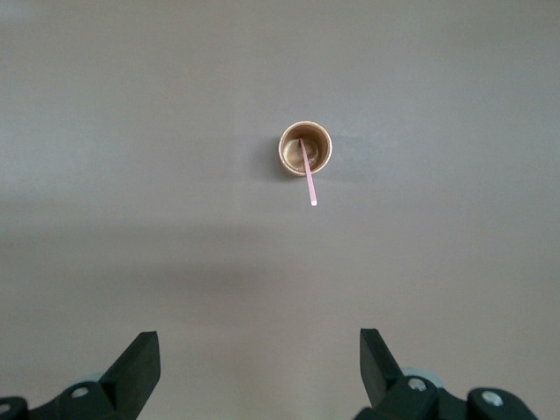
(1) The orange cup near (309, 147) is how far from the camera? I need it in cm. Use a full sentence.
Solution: The orange cup near (309, 147) appears at a camera distance of 63.2 centimeters.
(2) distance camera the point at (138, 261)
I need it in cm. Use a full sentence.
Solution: The range from the camera to the point at (138, 261) is 66.7 centimeters.
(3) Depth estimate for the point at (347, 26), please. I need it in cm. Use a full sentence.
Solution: Measured from the camera, the point at (347, 26) is 62.0 centimeters away.
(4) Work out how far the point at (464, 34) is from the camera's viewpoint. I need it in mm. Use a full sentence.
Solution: From where the picture was taken, the point at (464, 34) is about 617 millimeters away.
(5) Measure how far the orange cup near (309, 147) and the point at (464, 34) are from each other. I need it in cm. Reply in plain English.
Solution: Straight-line distance, the orange cup near (309, 147) to the point at (464, 34): 34.9 centimeters.
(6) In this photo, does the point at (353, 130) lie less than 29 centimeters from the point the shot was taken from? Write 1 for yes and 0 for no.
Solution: 0
